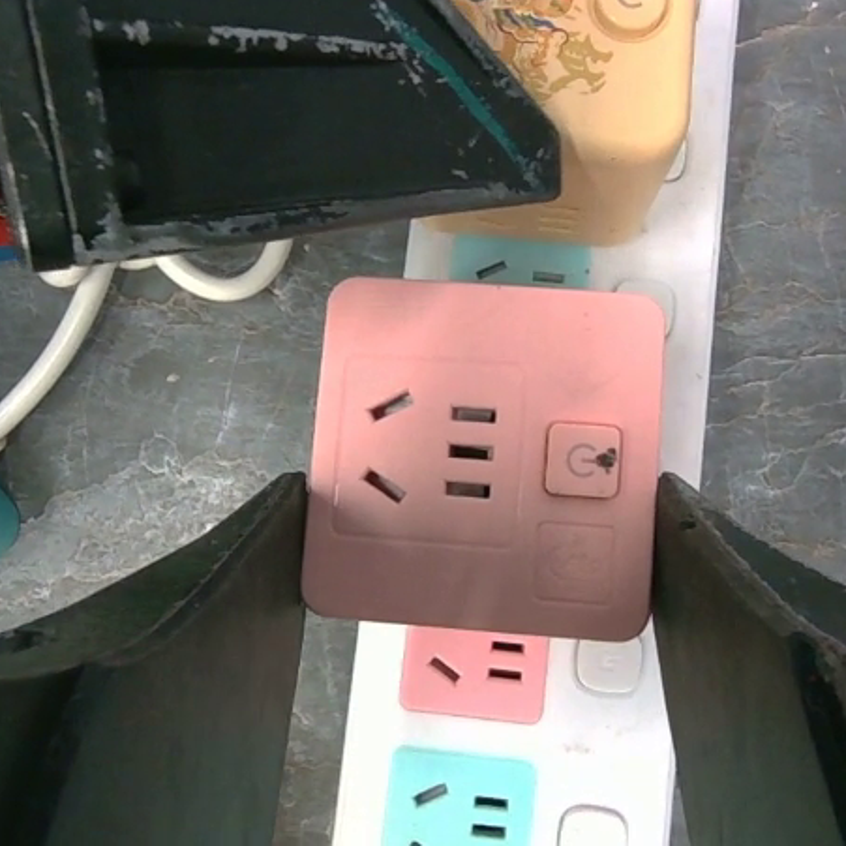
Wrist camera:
### Should a centred tool travel towards or away from the left side of the frame to grab the beige cube plug at (578,10)?
A: towards
B: away from
B

### To hold on to the beige cube plug at (578,10) with a single half-width crop, which side should I cut away, right or left?
A: left
B: right
A

### Scanning the photo from its left edge to its right, does the centre come before or after the white power strip at (595,747)?
A: before
B: after
A

